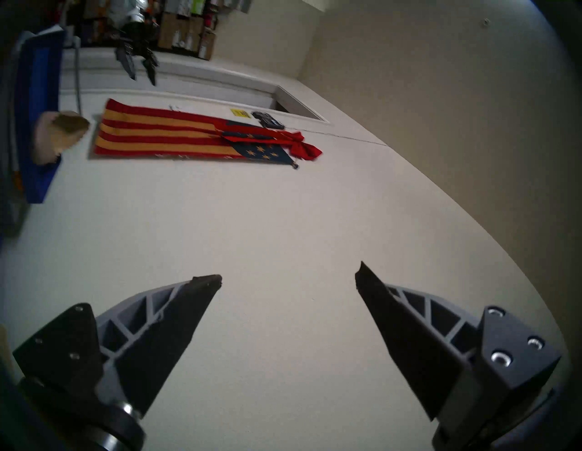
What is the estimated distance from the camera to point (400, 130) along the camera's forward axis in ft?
5.984

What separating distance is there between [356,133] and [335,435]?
1.965 m

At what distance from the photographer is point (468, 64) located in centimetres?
126.6

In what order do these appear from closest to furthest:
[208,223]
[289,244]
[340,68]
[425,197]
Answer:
[208,223] → [289,244] → [425,197] → [340,68]

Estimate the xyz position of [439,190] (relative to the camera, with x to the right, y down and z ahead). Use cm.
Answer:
(115.7, -23.2, 157.6)

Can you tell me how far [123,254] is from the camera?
417 mm

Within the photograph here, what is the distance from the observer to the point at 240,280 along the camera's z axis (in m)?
0.475

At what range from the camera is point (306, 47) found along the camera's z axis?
7.731 ft

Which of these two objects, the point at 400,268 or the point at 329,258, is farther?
the point at 400,268

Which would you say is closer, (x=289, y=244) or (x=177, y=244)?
(x=177, y=244)

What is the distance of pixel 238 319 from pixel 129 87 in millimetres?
1914

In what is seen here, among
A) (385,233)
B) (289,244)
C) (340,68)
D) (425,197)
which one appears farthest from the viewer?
(340,68)

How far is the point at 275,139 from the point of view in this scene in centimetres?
103.9

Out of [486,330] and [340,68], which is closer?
[486,330]

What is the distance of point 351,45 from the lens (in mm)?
2076

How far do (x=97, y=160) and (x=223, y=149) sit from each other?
0.426 m

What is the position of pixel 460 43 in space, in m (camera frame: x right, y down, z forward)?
(1.294, -1.328, 1.254)

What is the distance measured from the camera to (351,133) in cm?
176.8

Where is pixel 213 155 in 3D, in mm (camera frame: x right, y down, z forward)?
(-267, -238, 782)

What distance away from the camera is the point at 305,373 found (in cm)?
37.7

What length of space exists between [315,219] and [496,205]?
56.80 inches

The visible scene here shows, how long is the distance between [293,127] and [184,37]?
55.75 inches

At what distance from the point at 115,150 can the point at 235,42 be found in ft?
6.862
